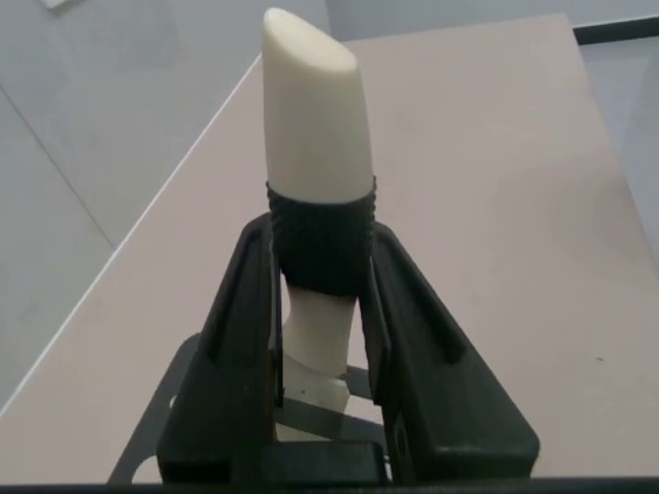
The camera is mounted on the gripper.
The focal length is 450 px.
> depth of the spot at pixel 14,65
16.3 in.
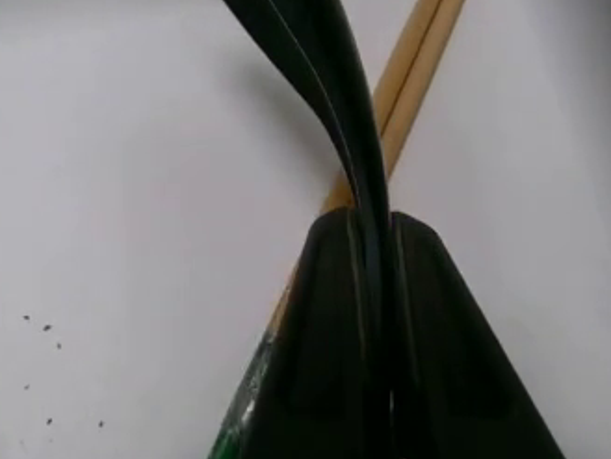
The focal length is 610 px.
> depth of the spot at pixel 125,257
6.7 in.
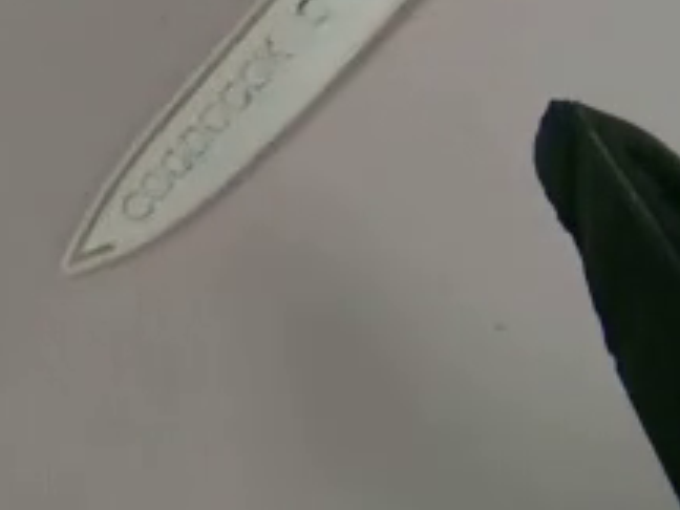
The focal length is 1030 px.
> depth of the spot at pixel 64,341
9.5 in.
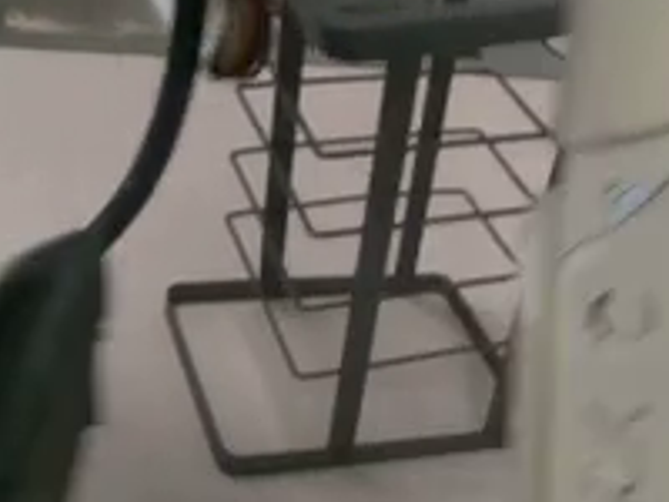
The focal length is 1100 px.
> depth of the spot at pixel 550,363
5.1 in.
